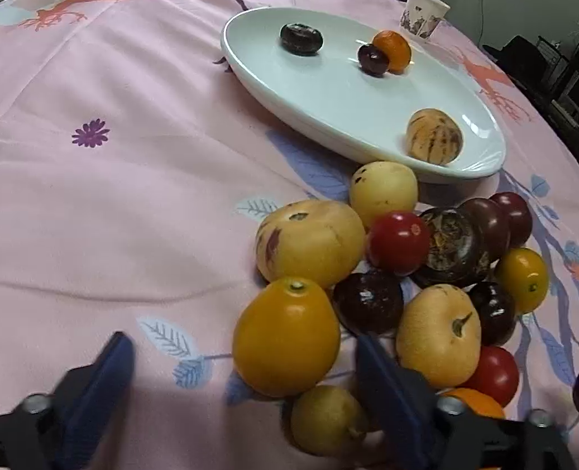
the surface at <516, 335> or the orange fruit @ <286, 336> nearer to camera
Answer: the orange fruit @ <286, 336>
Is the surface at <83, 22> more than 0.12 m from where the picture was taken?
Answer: yes
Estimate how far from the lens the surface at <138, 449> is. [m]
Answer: 0.093 m
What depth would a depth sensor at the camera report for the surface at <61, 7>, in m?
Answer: 0.300 m
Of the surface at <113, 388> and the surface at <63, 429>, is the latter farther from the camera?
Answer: no
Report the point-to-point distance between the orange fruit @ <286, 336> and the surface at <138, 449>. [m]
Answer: 0.066 m
